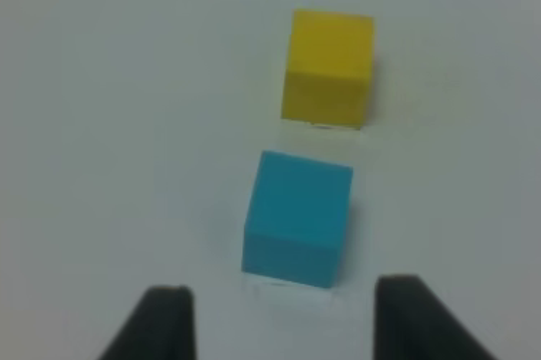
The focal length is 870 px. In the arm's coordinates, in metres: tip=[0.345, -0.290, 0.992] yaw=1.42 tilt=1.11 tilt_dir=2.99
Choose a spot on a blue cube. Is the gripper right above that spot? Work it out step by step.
Blue cube: at (297, 214)
Spot straight below the gripper: below the image
Gap right in the image ≈ 0.028 m
Gap up in the image ≈ 0.149 m
Image right, in the arm's axes = (cos(yaw), sin(yaw)) = (cos(1.42), sin(1.42)) = (0.150, 0.989)
Image up, in the arm's axes = (-sin(yaw), cos(yaw)) = (-0.989, 0.150)
Move = gap right × image right + gap up × image up = 0.028 × (0.150, 0.989) + 0.149 × (-0.989, 0.150) = (-0.143, 0.050) m
Target = tip + move = (0.345, -0.290) + (-0.143, 0.050) = (0.202, -0.240) m
Length of the move = √((-0.143)² + 0.050²) = 0.151 m
Lined up (within 0.02 m)? 0.151 ≥ 0.02, so no
